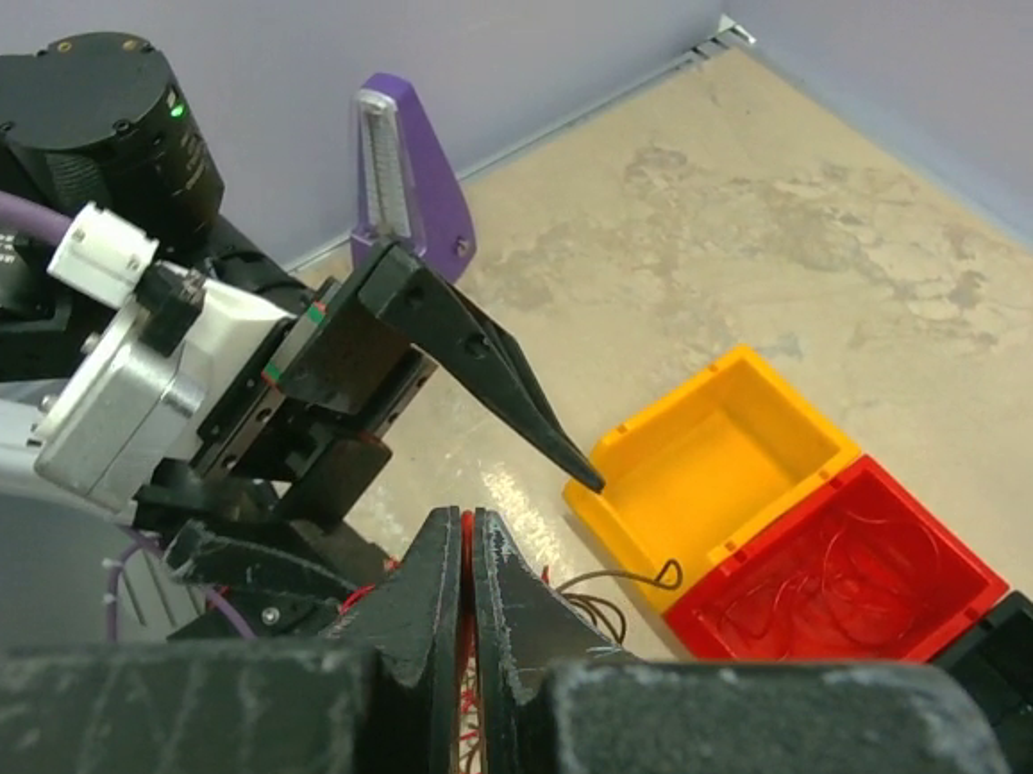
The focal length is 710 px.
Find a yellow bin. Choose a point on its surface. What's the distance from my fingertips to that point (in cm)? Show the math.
Where the fingertips would meet: pixel (468, 524), depth: about 14.9 cm
Yellow bin: pixel (733, 447), depth: about 58.7 cm
Forward = object depth - fingertip depth = 58.7 - 14.9 = 43.8 cm
Right of the fingertips: about 21.7 cm
Down from the fingertips: about -1.1 cm
Straight-line distance = sqrt(forward^2 + right^2 + down^2) = sqrt(43.8^2 + 21.7^2 + (-1.1)^2) = 48.9 cm
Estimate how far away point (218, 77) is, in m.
0.601
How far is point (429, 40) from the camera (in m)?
0.681
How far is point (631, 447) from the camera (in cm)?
54.2
